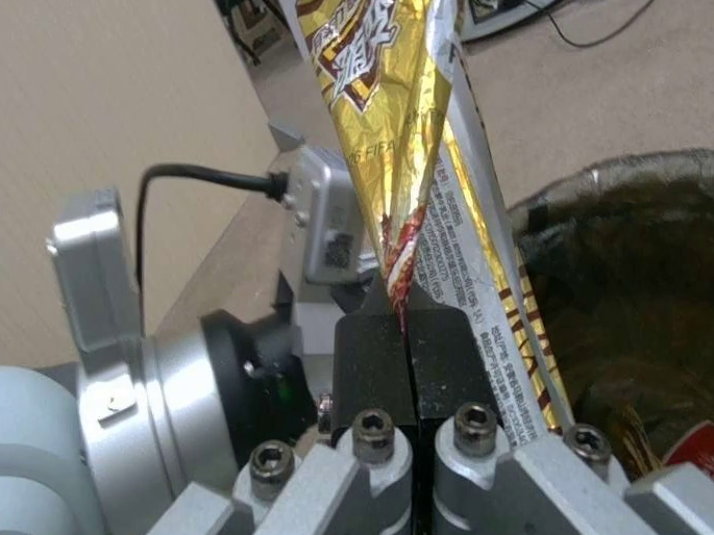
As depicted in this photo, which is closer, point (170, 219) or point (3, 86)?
point (3, 86)

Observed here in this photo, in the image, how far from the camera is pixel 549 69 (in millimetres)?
1364

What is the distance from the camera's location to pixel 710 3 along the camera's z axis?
117.3cm

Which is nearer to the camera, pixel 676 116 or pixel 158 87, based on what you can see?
pixel 676 116

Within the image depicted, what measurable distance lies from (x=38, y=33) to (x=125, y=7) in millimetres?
274

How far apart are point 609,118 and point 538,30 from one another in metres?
0.515

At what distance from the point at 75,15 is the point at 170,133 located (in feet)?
1.152

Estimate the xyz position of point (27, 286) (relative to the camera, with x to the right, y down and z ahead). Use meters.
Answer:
(-0.842, 0.037, 1.267)

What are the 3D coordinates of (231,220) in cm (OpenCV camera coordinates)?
(-43.9, -12.4, 177.3)

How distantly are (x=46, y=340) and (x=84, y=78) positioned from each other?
56.1 cm

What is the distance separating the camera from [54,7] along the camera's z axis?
4.484 feet

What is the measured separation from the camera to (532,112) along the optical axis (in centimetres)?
127.4

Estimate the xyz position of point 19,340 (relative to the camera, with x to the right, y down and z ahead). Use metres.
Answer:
(-0.851, 0.139, 1.245)

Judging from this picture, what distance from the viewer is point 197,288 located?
1559mm

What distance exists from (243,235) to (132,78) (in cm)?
48.5

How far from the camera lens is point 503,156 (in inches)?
48.11

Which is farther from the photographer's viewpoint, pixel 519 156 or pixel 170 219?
pixel 170 219

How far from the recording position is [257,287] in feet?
4.536

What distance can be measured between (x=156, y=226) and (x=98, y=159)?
216mm

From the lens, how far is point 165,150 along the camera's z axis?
159.2 centimetres

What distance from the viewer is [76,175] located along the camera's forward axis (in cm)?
138.0
